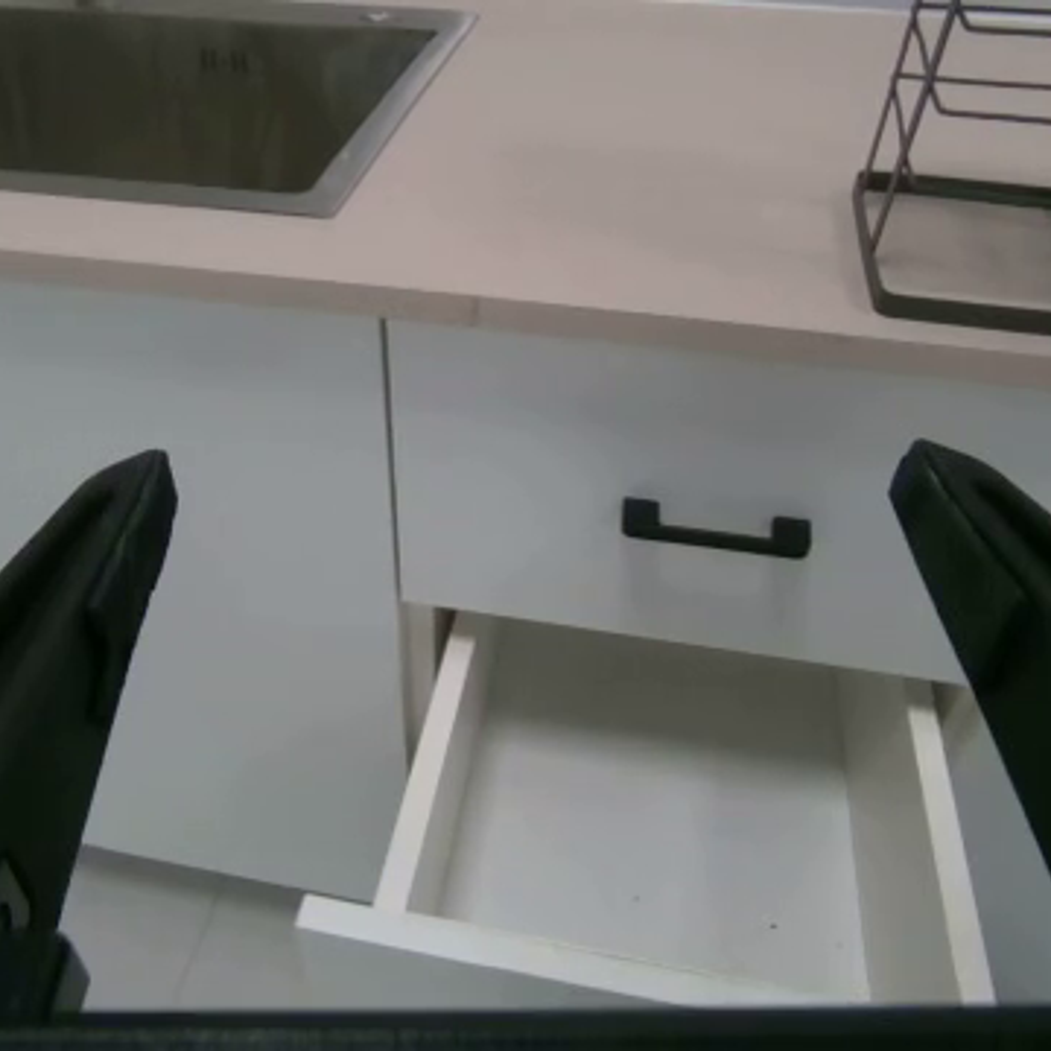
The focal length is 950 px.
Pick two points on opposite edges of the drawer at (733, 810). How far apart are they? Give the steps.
True span ≈ 33.6 cm
Opposite edges: (401, 810), (953, 810)
Span in the image = 953 - 401 = 552 px
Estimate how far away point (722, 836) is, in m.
0.708
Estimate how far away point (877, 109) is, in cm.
67.8
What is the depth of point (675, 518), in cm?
54.5
